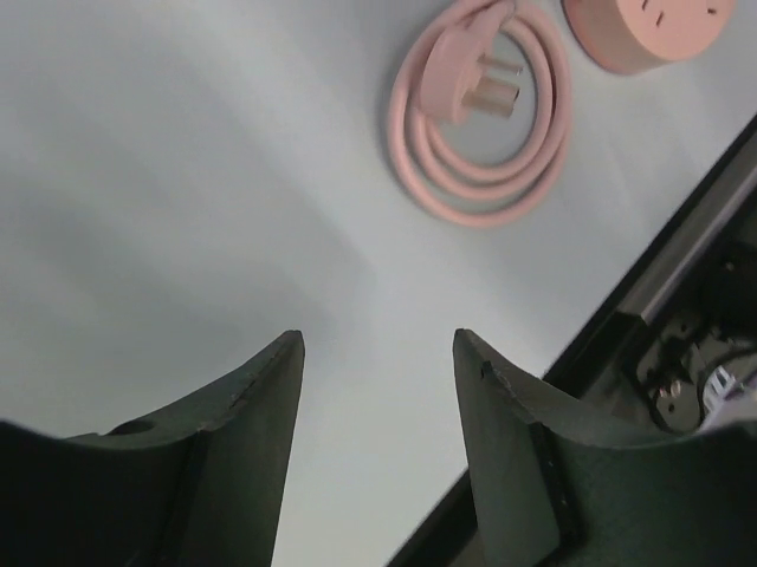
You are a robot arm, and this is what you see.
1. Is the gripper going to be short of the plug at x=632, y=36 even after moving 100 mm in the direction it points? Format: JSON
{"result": true}
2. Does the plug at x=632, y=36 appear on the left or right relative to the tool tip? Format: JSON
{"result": "right"}
